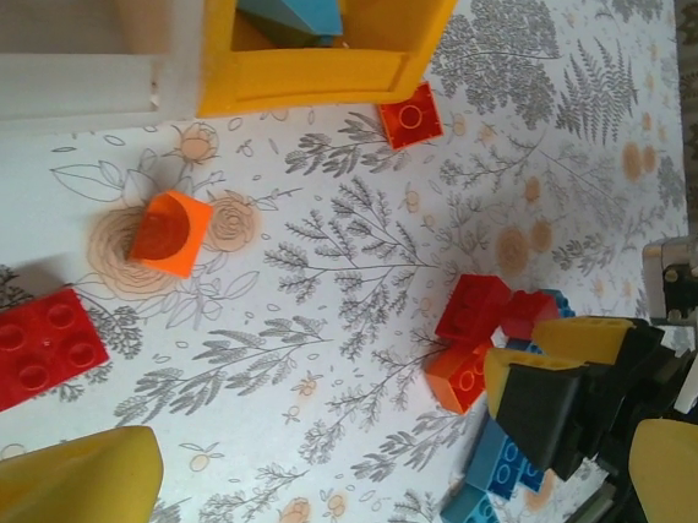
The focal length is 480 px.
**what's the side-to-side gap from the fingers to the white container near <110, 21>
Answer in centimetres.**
11.7 to the left

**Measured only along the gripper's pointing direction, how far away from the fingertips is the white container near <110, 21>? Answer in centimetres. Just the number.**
15.2

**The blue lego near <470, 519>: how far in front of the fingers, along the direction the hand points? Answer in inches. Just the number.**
5.7

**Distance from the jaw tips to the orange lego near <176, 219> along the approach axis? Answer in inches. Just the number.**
4.5

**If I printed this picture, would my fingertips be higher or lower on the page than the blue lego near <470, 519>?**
higher

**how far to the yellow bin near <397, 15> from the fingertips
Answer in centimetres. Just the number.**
22.0

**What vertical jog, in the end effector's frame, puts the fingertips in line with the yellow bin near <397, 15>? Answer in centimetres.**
8.3 up

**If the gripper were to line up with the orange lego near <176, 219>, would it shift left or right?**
left

